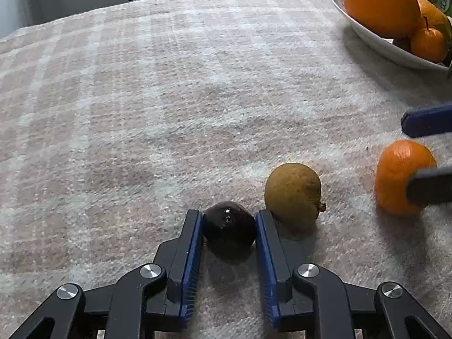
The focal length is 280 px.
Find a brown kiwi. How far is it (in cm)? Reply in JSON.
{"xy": [294, 189], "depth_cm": 11.5}
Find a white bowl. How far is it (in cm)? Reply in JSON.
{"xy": [375, 41], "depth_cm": 21.0}
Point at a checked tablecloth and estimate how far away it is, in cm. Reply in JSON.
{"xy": [144, 100], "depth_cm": 17.8}
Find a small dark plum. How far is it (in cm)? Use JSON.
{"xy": [229, 228], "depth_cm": 11.0}
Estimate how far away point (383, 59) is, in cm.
24.0
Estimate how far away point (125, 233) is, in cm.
12.0
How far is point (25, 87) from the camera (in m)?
0.182
